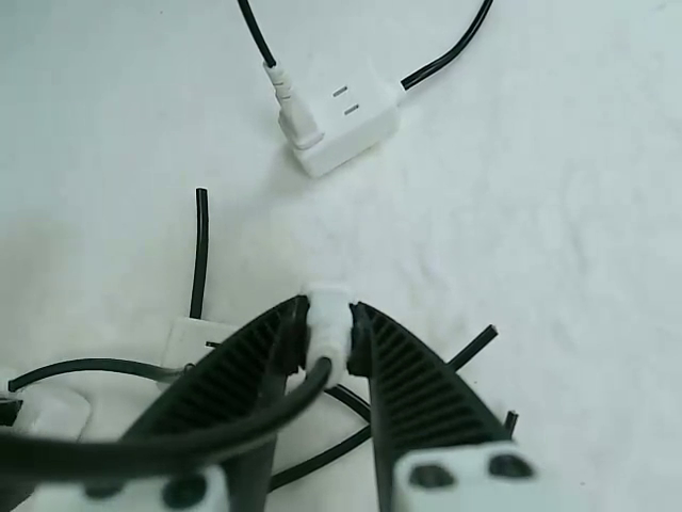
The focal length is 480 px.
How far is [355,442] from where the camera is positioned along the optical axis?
177mm

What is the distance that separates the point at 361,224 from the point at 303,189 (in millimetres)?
35

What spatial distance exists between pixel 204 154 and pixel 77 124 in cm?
9.4

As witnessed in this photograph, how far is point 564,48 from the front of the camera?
0.21 m

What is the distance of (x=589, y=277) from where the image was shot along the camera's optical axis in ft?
0.57

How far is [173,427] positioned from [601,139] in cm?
18.3

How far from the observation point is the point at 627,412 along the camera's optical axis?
158mm

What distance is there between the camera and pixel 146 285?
9.03 inches

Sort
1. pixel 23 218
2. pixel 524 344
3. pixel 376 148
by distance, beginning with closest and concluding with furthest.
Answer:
pixel 524 344 → pixel 376 148 → pixel 23 218

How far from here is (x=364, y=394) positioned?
7.25 inches

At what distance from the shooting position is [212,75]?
26.1 cm

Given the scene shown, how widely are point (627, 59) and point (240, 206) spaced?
7.02 inches

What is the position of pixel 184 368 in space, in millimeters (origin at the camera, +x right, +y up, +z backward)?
(-64, -42, -183)

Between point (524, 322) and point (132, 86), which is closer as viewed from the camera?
point (524, 322)

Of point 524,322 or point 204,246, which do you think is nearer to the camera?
point 524,322

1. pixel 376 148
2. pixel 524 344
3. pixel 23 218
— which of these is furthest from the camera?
pixel 23 218

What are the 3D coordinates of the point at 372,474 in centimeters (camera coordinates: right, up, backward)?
(0.7, -7.9, -17.4)

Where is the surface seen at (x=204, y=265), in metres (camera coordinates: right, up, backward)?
(-0.068, -0.004, -0.220)

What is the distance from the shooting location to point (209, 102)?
255 mm

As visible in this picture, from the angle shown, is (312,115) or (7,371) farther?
(7,371)

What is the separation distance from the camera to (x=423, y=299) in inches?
7.46

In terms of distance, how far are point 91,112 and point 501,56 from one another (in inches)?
8.93

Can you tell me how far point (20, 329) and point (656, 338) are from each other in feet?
0.92
